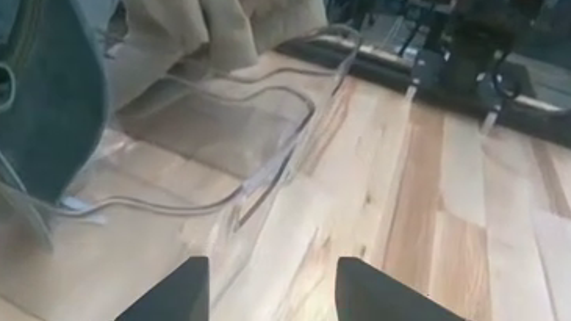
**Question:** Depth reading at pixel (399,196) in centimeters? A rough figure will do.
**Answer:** 48 cm.

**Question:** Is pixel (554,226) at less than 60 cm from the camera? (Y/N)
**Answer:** Y.

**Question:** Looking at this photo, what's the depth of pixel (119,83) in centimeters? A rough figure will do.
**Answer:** 43 cm.

